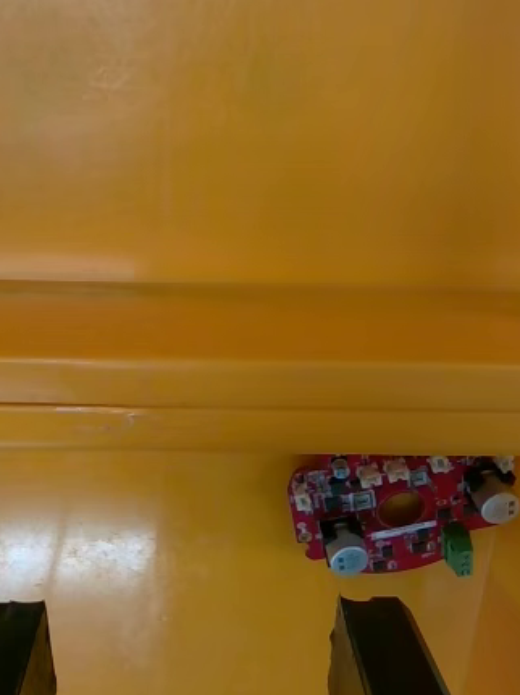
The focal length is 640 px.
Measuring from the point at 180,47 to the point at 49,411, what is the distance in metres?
0.129

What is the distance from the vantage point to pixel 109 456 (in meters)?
0.262

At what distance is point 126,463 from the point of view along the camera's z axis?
0.265 meters

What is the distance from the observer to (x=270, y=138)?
0.735ft

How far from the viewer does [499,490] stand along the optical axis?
10.25 inches

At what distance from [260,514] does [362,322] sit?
106 mm

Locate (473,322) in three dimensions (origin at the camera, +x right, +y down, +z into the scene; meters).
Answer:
(0.072, -0.009, 0.224)

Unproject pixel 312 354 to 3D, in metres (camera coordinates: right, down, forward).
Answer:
(0.015, 0.002, 0.192)

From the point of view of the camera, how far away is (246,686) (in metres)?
0.315

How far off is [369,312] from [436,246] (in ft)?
0.133

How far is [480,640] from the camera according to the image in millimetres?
316

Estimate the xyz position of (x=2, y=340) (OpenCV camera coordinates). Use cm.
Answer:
(-7.9, -0.2, 18.9)

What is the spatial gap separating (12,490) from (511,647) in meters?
0.228

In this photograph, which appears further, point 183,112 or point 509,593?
point 509,593

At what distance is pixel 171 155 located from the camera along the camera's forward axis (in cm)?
22.2

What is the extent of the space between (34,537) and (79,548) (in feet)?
0.067

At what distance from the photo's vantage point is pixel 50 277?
23.3 cm

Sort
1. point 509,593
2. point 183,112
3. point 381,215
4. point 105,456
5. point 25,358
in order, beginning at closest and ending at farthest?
point 25,358
point 183,112
point 381,215
point 105,456
point 509,593

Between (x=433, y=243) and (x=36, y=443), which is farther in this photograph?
(x=433, y=243)

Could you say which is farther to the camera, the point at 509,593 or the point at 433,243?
the point at 509,593

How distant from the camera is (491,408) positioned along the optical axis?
0.197 metres

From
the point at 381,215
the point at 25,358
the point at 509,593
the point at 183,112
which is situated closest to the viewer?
the point at 25,358

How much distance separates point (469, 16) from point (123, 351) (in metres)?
0.162
